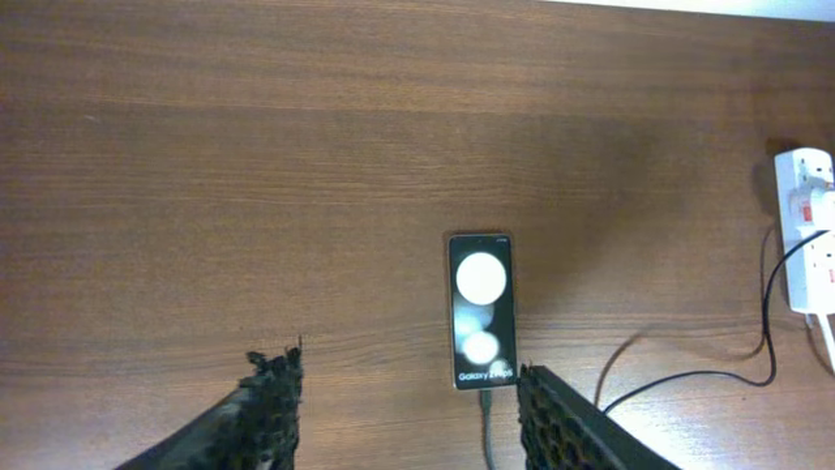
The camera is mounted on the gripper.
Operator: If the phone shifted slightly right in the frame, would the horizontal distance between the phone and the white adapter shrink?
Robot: yes
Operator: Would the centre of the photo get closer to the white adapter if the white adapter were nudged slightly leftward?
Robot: yes
